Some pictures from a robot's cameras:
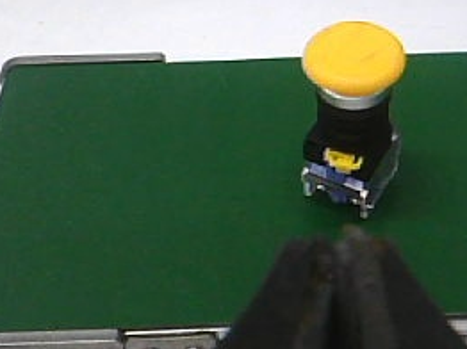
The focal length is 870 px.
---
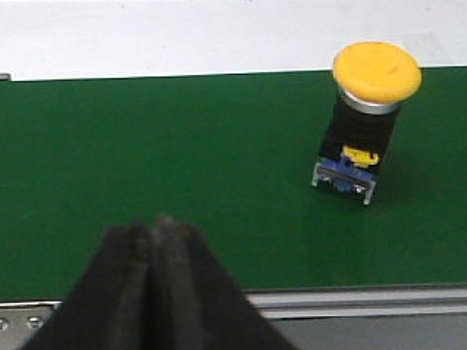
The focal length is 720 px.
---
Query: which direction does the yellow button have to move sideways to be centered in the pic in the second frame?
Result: Left
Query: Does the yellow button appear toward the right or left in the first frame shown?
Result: Right
